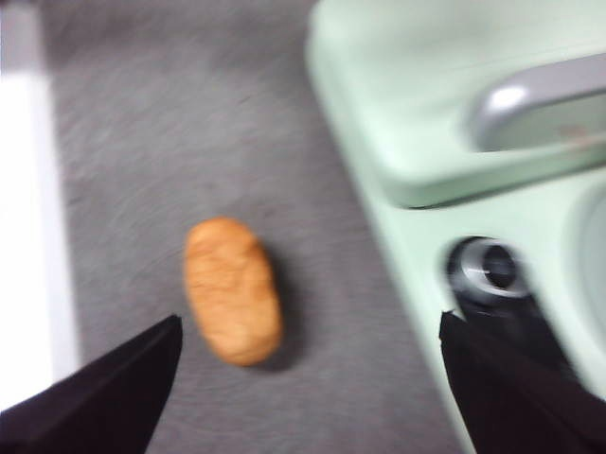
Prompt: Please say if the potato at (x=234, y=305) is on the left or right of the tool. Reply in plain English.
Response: To grasp the potato at (x=234, y=305), the jaws have to slide left.

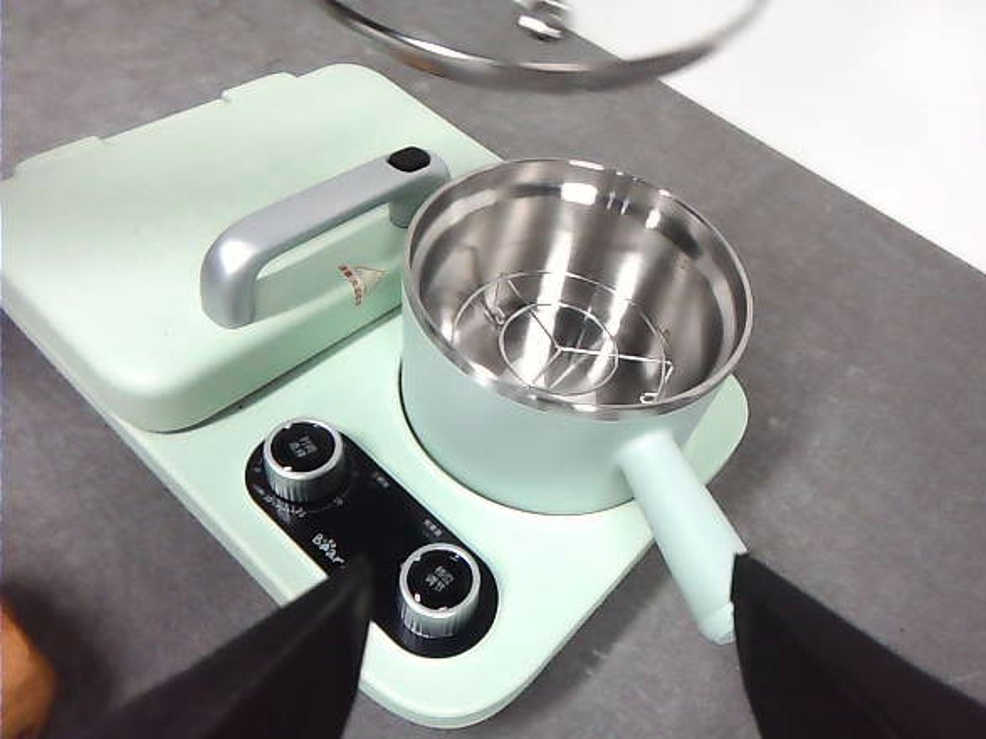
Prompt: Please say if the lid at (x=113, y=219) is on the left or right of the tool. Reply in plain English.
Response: To grasp the lid at (x=113, y=219), the jaws have to slide left.

